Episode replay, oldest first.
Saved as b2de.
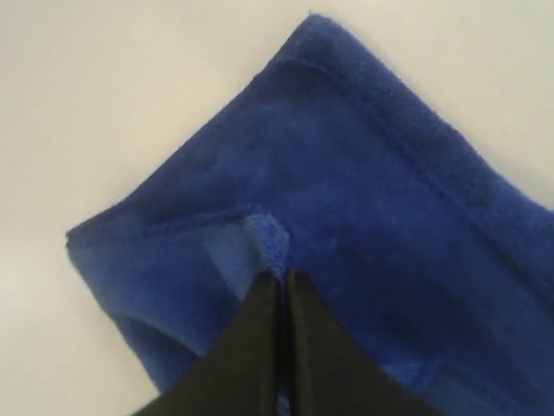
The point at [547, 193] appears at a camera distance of seven inches.
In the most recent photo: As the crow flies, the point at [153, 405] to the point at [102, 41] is ten inches.
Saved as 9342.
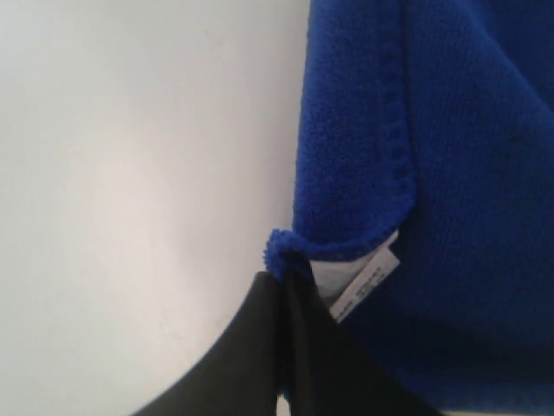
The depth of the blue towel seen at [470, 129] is five inches.
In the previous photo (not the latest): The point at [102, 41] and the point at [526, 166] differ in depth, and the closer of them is the point at [526, 166].
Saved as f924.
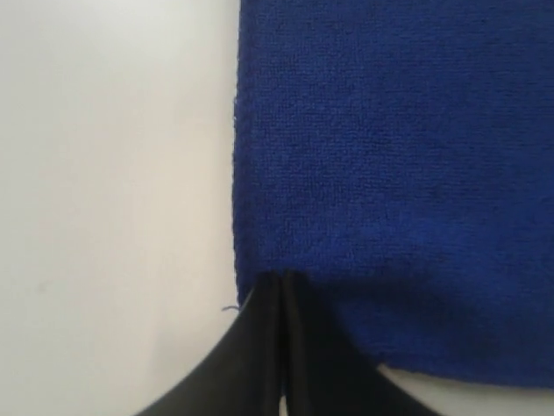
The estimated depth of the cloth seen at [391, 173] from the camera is five inches.
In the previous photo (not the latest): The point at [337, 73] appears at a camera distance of five inches.
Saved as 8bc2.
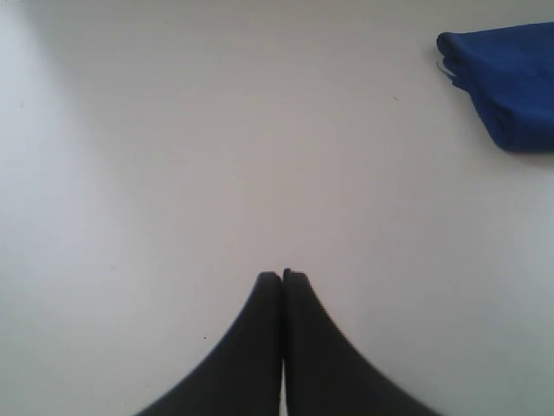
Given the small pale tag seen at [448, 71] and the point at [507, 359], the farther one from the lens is the small pale tag seen at [448, 71].
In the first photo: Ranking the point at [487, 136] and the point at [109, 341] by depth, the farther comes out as the point at [109, 341].
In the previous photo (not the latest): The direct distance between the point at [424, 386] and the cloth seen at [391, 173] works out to two inches.
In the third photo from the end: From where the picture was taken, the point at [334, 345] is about three inches away.
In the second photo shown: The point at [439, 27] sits five inches from the camera.
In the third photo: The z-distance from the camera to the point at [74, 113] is six inches.
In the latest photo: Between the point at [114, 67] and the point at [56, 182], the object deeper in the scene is the point at [114, 67].
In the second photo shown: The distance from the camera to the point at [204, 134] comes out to six inches.
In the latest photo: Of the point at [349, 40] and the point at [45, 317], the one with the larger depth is the point at [349, 40].
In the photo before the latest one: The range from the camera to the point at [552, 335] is four inches.
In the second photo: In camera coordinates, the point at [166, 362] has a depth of six inches.
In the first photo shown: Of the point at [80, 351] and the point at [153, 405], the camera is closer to the point at [153, 405].
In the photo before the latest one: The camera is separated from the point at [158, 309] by five inches.
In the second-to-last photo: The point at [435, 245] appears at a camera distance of five inches.
